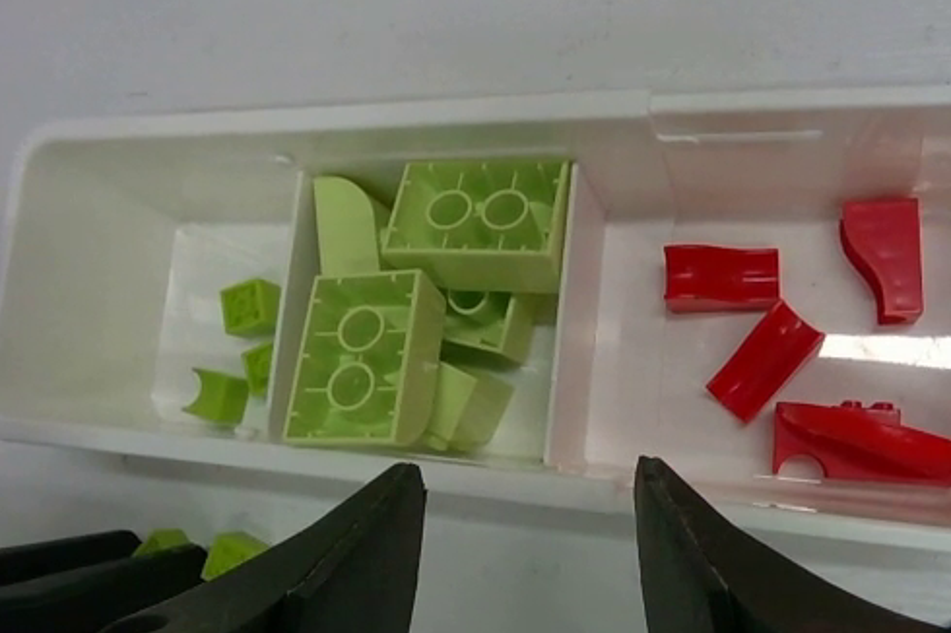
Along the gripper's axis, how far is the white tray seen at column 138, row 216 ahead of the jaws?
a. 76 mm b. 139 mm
b.
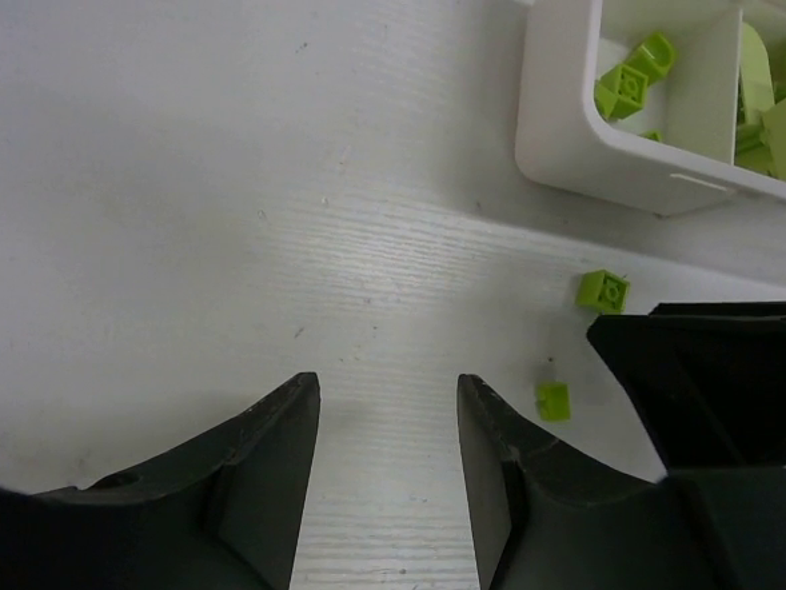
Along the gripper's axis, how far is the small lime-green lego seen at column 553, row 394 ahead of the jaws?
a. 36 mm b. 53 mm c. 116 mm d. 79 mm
a.
